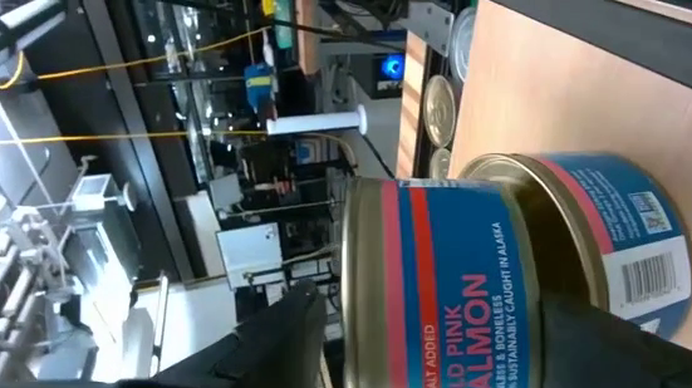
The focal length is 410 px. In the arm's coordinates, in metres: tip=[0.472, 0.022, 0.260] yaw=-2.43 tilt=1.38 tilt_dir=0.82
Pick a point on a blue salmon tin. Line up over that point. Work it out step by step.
Blue salmon tin: at (442, 319)
Spot straight below the gripper: (620, 276)
Offset right in the image ≈ 0.019 m, ignoring height (the point only appears left of the landing spot because of the viewpoint)
Offset up in the image ≈ 0.008 m, ignoring height (the point only appears below the landing spot because of the viewpoint)
Image right, in the arm's axes = (cos(yaw), sin(yaw)) = (cos(-2.43), sin(-2.43)) = (-0.757, -0.653)
Image up, in the arm's axes = (-sin(yaw), cos(yaw)) = (0.653, -0.757)
Move = offset right × image right + offset up × image up = 0.019 × (-0.757, -0.653) + 0.008 × (0.653, -0.757) = (-0.009, -0.018) m
New position = tip + move = (0.472, 0.022) + (-0.009, -0.018) = (0.463, 0.004) m
Distance to move = √((-0.009)² + (-0.018)²) = 0.02012 m
Lined up before the move (within 0.02 m)? 0.02012 ≥ 0.02, so no
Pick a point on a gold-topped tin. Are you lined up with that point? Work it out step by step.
Gold-topped tin: at (607, 226)
Spot straight below the gripper: (620, 276)
Offset right in the image ≈ -0.007 m
Offset up in the image ≈ 0.014 m
Image right, in the arm's axes = (cos(yaw), sin(yaw)) = (cos(-2.43), sin(-2.43)) = (-0.757, -0.653)
Image up, in the arm's axes = (-sin(yaw), cos(yaw)) = (0.653, -0.757)
Move = offset right × image right + offset up × image up = -0.007 × (-0.757, -0.653) + 0.014 × (0.653, -0.757) = (0.014, -0.006) m
New position = tip + move = (0.472, 0.022) + (0.014, -0.006) = (0.486, 0.016) m
Distance to move = √(0.014² + (-0.006)²) = 0.015 m
Lined up (within 0.02 m)? 0.015 < 0.02, so yes
